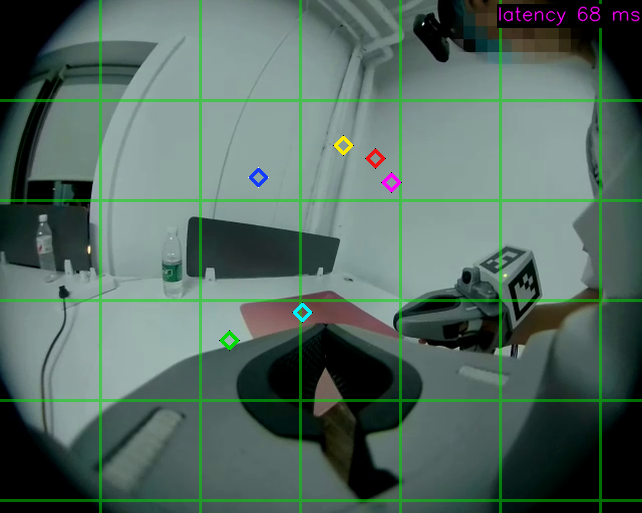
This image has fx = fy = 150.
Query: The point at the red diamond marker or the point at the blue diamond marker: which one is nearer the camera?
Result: the point at the blue diamond marker
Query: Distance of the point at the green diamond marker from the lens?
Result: 12.0 in
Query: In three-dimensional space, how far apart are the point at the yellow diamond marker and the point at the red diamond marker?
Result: 11.1 in
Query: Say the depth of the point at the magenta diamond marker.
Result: 36.7 in
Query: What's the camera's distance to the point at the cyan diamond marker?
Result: 20.3 in
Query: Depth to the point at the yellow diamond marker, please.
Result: 36.3 in
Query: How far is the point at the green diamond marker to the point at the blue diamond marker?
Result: 27.1 in
